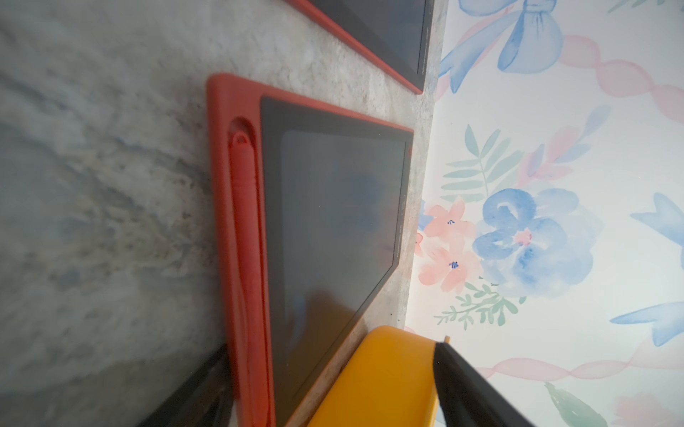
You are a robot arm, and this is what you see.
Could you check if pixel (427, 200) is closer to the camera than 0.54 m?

yes

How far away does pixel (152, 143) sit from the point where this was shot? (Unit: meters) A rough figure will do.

0.06 m

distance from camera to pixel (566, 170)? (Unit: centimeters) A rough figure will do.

29 cm

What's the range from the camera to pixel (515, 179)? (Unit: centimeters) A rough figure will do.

32 cm

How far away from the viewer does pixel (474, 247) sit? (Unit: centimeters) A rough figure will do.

36 cm

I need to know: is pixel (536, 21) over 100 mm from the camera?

yes

